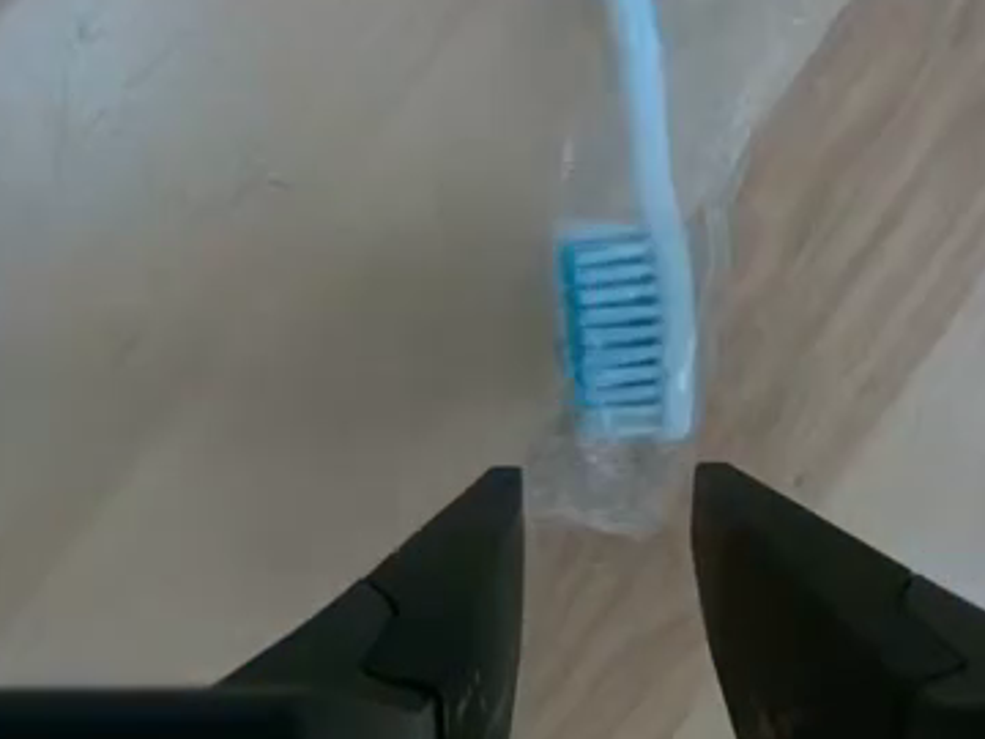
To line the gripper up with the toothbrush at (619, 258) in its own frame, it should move 1 millimeter right and 25 millimeters up.
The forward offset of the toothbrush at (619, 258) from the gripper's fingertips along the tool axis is 14 millimeters.
